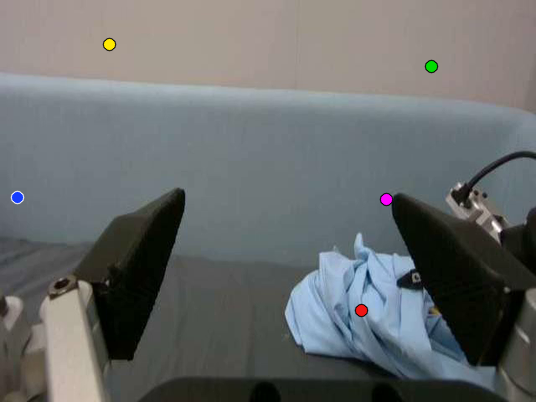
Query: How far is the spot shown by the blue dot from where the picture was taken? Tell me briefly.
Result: Around 822 millimeters.
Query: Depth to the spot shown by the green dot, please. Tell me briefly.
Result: Around 823 millimeters.
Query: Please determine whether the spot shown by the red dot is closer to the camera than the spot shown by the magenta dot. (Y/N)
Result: Y
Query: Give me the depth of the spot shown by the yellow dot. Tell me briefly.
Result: It's 846 millimeters away.
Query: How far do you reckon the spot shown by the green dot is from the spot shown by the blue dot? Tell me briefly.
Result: They're about 1299 millimeters apart.
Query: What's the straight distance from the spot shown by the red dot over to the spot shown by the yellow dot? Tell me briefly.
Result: approx 914 millimeters
